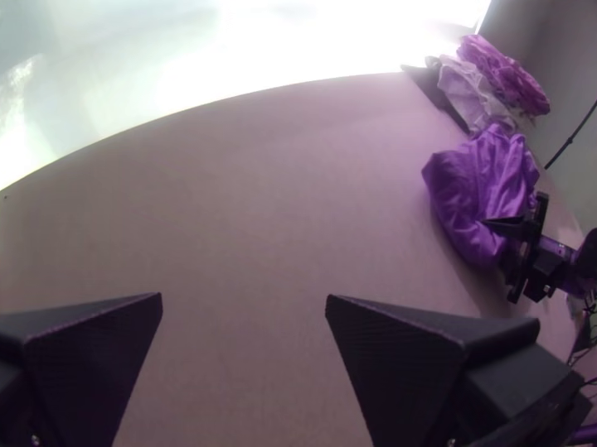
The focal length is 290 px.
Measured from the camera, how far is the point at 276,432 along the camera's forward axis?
23.0 cm

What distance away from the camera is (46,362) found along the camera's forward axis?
0.118 feet

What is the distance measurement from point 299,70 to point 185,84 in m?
0.237

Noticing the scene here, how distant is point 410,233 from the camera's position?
377 mm

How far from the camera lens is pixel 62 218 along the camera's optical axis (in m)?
0.293

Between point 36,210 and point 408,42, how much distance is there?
1.011 metres

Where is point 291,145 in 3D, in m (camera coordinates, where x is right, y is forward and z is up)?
(-0.008, 0.417, 0.116)

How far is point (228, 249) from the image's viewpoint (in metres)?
0.319

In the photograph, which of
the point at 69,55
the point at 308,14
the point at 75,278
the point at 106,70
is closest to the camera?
the point at 75,278

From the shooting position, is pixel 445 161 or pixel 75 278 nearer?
pixel 75 278

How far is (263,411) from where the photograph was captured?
0.239m

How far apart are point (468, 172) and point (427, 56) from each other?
0.458m

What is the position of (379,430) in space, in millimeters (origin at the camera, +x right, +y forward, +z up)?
(29, 71, -64)

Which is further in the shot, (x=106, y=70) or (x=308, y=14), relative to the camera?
(x=308, y=14)

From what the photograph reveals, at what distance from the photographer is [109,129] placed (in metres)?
0.473

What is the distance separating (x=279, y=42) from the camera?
21.25 inches

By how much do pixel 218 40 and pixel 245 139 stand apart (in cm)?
25.2

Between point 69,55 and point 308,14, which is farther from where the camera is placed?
point 308,14

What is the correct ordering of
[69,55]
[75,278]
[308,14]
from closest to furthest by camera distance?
1. [75,278]
2. [69,55]
3. [308,14]

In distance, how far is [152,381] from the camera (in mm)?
230

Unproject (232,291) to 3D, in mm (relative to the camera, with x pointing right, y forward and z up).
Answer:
(-69, 295, -74)

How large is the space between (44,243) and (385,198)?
482mm

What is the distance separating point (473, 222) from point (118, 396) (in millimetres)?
436
